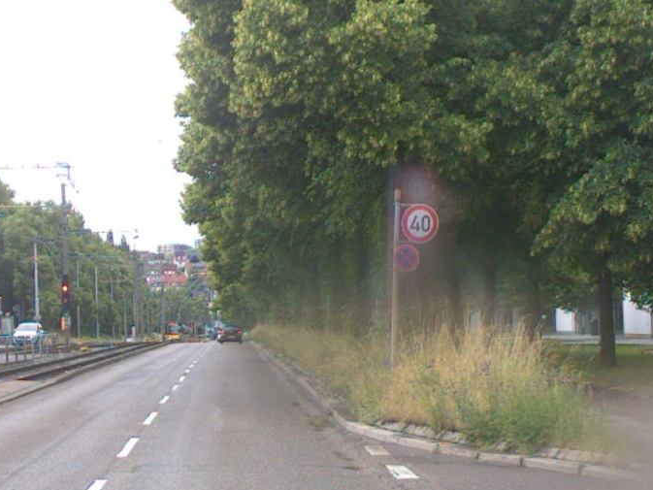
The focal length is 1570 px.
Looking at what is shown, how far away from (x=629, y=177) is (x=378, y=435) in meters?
9.38

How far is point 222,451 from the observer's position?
19.5 m

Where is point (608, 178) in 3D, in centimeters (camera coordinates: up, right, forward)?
(116, 516, 2894)

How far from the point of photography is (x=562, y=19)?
32.0m

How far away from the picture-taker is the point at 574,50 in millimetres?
30856

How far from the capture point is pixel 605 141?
3005 cm

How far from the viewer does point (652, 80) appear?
29301 millimetres

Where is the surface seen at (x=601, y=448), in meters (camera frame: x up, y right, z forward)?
(-2.16, 3.05, 17.44)

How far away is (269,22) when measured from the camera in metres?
27.5

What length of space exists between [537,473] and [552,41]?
16.6 metres

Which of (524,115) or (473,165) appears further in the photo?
(473,165)

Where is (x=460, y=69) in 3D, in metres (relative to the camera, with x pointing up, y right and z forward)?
(3.31, 2.64, 31.30)

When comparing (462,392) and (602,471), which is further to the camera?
(462,392)

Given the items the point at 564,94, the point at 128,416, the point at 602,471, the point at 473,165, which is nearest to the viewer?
the point at 602,471

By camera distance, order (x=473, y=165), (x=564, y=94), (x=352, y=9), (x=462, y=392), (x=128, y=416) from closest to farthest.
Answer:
(x=462, y=392), (x=128, y=416), (x=352, y=9), (x=564, y=94), (x=473, y=165)

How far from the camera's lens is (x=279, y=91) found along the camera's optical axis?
2754cm

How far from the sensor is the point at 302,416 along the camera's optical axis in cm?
2670

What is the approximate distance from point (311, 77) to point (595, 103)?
5.93 meters

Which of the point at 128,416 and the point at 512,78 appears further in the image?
the point at 512,78

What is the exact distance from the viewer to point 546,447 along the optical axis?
1797cm

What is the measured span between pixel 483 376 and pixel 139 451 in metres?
4.66

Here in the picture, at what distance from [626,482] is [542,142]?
48.7 feet

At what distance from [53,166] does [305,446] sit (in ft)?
142
